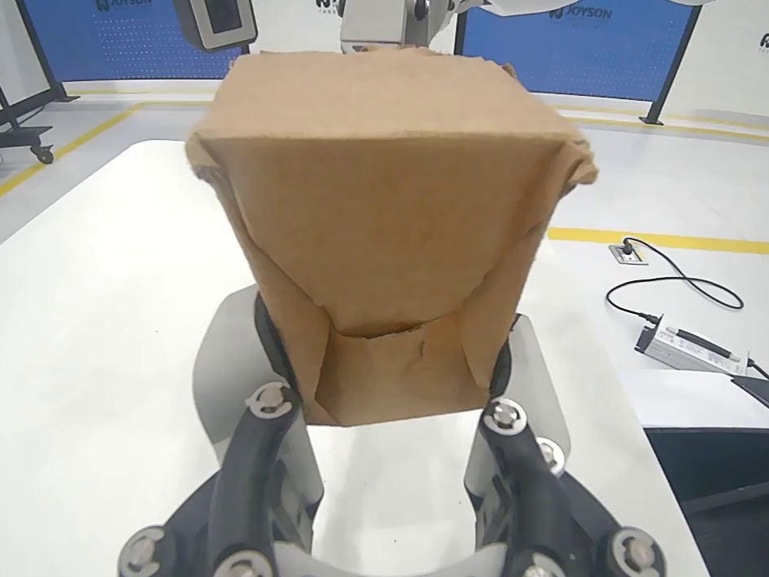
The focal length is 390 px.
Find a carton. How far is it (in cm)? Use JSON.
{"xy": [386, 195], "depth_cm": 6.7}
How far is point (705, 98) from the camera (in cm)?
267.0
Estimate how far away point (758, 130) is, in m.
2.740
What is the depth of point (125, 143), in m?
2.171
